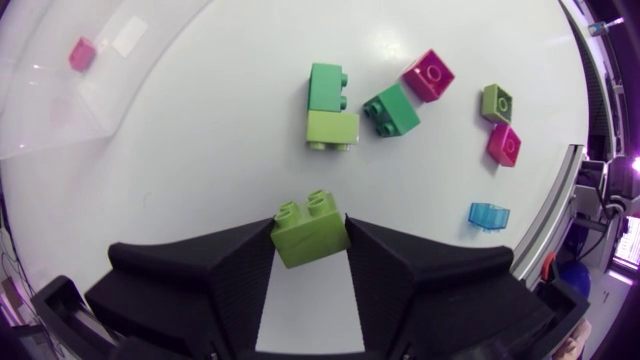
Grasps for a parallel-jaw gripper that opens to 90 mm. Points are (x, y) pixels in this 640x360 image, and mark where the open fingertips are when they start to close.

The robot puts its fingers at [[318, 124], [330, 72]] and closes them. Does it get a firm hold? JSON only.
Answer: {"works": false, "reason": "finger_hits_object"}

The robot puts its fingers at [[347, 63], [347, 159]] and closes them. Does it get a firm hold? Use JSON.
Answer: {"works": false, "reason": "blocked"}

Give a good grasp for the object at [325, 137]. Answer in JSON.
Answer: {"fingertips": [[279, 133], [360, 77]]}

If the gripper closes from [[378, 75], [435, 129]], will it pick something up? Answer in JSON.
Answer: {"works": false, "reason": "slips"}

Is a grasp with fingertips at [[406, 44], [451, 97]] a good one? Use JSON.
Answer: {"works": true}

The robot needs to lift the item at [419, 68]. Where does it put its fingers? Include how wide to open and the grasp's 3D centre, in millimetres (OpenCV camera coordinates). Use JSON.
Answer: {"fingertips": [[395, 51], [450, 102]], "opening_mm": 65, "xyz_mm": [96, -72, 164]}

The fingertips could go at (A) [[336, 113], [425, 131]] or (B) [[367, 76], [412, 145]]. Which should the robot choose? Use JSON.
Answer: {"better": "B", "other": "blocked"}

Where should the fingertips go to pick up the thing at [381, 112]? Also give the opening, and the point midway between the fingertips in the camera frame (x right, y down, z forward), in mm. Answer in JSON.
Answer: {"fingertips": [[366, 77], [396, 155]], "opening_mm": 64, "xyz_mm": [54, -35, 161]}

